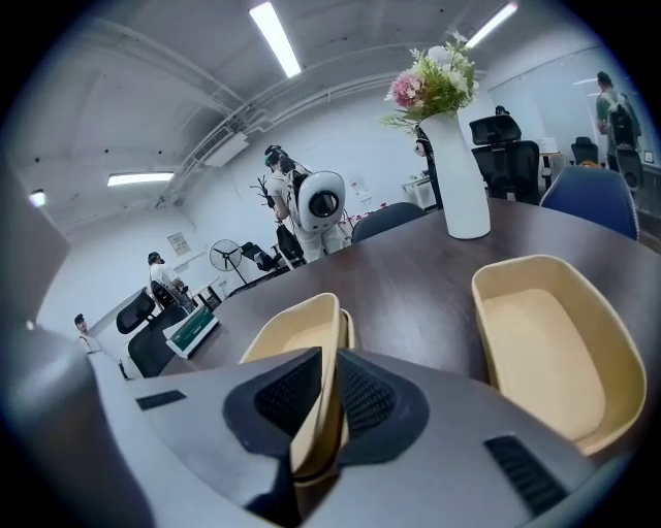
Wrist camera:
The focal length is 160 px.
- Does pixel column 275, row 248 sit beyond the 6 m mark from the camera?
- nope
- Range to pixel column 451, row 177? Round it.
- Roughly 21 cm.
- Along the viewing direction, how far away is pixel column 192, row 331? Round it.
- Somewhere near 35 cm.
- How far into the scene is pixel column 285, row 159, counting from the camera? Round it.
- It's about 98 cm away.
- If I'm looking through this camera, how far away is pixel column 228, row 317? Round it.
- 46 cm.
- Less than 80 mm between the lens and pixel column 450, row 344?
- nope
